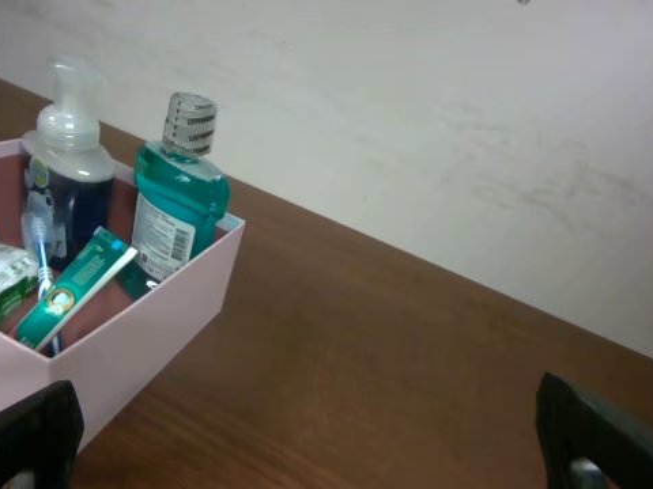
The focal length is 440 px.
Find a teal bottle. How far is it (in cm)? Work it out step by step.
Position in the image: (182, 198)
Endpoints: (139, 193), (226, 204)
Apparent size = sqrt((226 - 139)^2 + (204 - 193)^2) = 88 px
Real size: about 6.5 cm
Depth = focal length * real size / apparent size = 440 * 6.5 / 88 = 32.5 cm
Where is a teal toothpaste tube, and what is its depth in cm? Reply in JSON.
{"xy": [108, 253], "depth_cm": 32.8}
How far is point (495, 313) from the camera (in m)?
0.555
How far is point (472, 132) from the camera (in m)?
0.549
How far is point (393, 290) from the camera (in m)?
0.525
